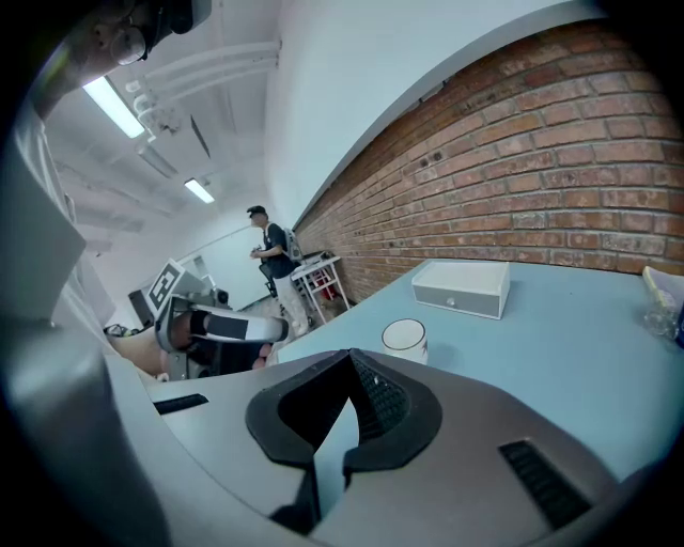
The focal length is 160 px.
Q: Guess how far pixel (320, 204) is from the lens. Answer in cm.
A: 166.7 centimeters.
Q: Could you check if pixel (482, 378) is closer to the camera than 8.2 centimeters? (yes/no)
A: no
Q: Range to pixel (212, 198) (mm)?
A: It's roughly 2729 millimeters from the lens.
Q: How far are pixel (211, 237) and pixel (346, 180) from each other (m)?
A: 4.392 meters or so.
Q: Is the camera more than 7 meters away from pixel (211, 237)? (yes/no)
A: no
